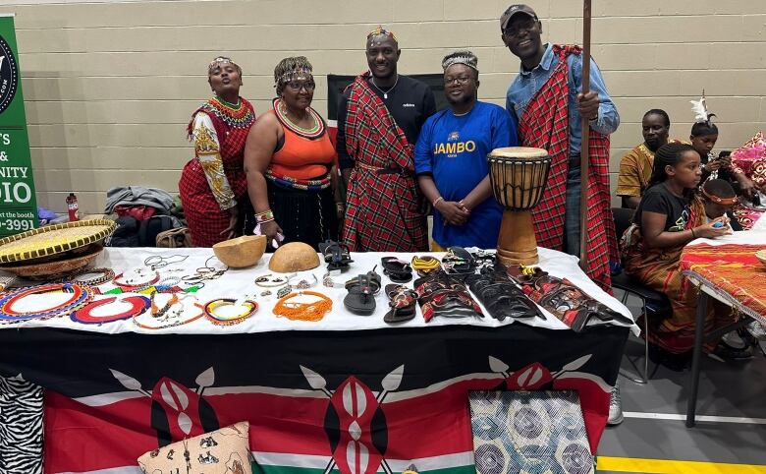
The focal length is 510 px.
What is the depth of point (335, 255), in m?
1.90
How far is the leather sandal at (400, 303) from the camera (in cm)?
150.5
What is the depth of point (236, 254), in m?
1.90
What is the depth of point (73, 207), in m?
4.23
